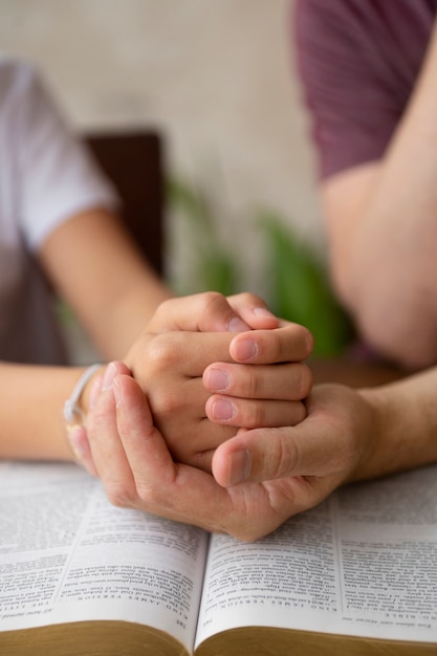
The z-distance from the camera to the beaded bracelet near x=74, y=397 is 605 mm.
